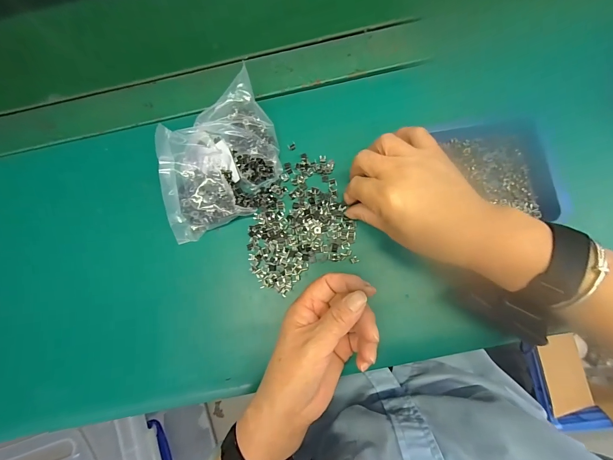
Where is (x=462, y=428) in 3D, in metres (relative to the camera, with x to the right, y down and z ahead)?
(0.131, 0.166, 0.254)

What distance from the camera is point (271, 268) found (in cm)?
30.8

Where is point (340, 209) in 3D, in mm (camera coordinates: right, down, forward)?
(35, -22, 310)

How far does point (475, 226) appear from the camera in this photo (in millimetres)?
224

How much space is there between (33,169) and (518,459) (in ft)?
2.120

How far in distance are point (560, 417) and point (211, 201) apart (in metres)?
0.985

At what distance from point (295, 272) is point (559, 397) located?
891mm

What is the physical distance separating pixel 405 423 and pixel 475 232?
0.178 metres

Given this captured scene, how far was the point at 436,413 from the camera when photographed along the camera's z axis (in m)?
0.280

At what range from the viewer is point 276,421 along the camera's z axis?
0.231 metres

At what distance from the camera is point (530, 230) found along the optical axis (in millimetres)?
219

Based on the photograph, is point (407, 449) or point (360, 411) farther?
point (360, 411)

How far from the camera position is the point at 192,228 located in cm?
31.3

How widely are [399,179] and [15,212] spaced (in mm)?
529

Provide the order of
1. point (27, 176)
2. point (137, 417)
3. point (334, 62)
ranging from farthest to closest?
point (137, 417), point (27, 176), point (334, 62)

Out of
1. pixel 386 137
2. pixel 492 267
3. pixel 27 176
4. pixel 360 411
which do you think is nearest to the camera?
pixel 492 267

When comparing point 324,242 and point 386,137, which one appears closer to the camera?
point 386,137

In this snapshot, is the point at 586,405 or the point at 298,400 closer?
the point at 298,400

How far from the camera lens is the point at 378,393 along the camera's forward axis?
36.3cm

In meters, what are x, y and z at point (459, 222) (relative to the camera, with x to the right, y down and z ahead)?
(0.114, -0.006, 0.226)

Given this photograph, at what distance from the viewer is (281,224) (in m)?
0.313

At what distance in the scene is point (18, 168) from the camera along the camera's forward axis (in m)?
0.418

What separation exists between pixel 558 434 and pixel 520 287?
0.104 meters
